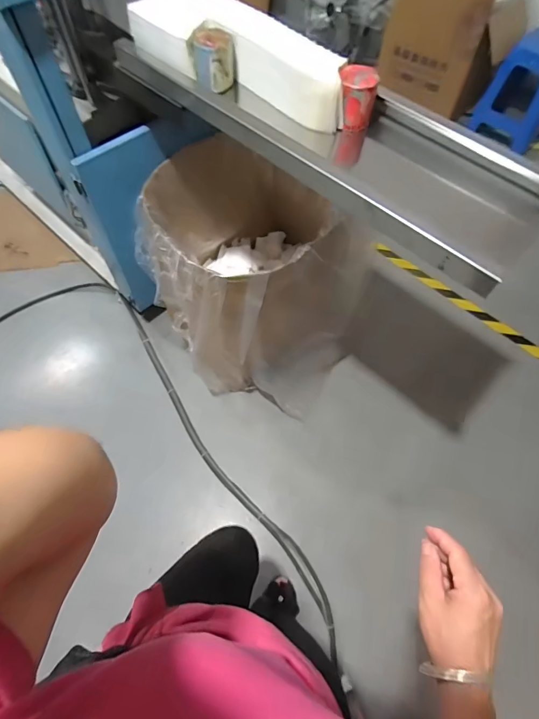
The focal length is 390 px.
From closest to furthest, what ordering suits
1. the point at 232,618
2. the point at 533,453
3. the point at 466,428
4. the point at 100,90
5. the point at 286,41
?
the point at 232,618
the point at 286,41
the point at 100,90
the point at 533,453
the point at 466,428

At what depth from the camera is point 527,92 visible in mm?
2065

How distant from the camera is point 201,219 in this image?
52.65 inches

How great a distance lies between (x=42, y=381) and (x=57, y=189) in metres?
0.768

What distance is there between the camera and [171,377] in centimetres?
154.9

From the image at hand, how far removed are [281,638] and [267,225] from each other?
4.539ft

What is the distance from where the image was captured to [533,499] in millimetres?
1287

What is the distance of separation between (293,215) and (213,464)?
97.0 centimetres

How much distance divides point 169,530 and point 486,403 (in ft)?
3.816

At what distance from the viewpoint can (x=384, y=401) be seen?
1.451m

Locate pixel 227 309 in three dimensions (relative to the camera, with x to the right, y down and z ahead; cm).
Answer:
(-11.3, -13.7, 105.7)

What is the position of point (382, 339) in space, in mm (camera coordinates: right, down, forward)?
(467, -83, 1603)

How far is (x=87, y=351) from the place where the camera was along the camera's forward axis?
1683 millimetres

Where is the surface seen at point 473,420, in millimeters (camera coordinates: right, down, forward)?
(750, 223, 1430)

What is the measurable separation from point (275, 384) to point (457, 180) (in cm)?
86.9

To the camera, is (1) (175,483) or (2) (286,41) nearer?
(2) (286,41)

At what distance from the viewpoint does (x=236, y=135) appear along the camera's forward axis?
2.995 feet

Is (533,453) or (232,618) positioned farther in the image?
(533,453)

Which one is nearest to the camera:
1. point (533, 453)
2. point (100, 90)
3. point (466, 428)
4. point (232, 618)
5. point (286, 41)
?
point (232, 618)

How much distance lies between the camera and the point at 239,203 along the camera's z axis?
1.451 m

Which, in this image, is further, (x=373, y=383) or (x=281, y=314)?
(x=373, y=383)

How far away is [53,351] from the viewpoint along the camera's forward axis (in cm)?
167.8

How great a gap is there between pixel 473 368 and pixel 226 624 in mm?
1338
